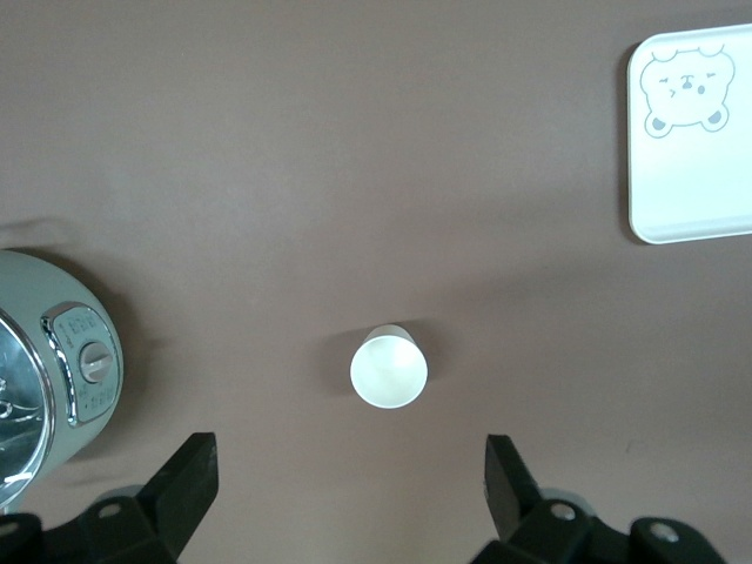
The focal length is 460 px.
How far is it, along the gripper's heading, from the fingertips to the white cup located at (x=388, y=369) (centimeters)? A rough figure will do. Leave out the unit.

30

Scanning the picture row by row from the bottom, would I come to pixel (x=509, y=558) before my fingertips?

yes

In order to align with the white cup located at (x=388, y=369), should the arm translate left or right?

right

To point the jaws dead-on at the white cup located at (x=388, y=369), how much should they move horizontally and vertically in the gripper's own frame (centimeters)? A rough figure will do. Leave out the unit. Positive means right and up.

(2, -5)

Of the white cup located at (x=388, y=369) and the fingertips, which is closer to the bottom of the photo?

the fingertips

